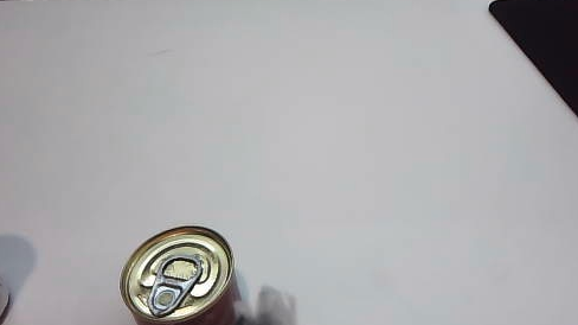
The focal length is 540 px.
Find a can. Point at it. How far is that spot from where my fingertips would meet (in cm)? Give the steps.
Where the fingertips would meet: pixel (254, 323), depth ≈ 9.6 cm
Can: pixel (178, 290), depth ≈ 25.6 cm
Forward = object depth - fingertip depth = 25.6 - 9.6 = 16.0 cm
Right of the fingertips ≈ -5.1 cm
Down from the fingertips ≈ 4.7 cm
Straight-line distance = √(forward² + right² + down²) = √(16.0² + (-5.1)² + 4.7²) = 17.4 cm
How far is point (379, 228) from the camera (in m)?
0.323
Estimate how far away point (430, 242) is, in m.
0.312
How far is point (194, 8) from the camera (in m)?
0.558
